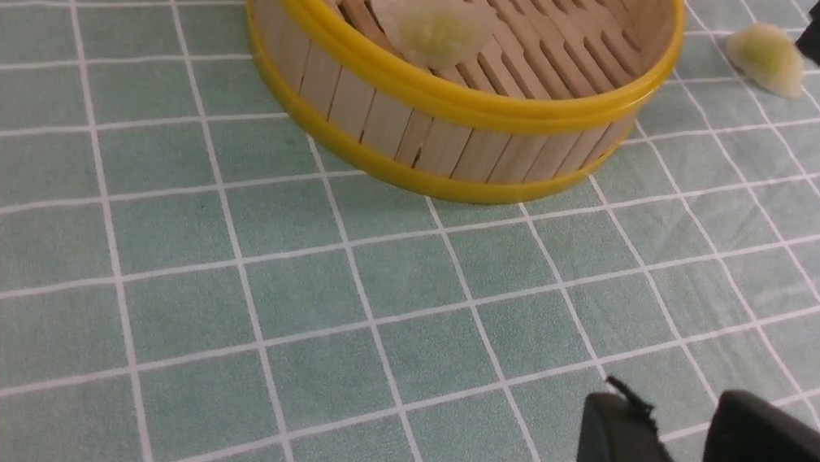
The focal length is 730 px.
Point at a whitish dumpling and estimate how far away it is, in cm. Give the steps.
Pixel: (439, 28)
Edge pixels: (378, 22), (487, 42)
Size in pixels = sqrt((487 - 378)^2 + (42 - 22)^2) = 111 px
Physical size ≈ 5.6 cm
Depth = focal length * physical size / size in pixels = 730 * 5.6 / 111 = 36.8 cm
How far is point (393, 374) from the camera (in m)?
0.301
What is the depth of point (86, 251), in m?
0.293
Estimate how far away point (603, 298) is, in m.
0.351
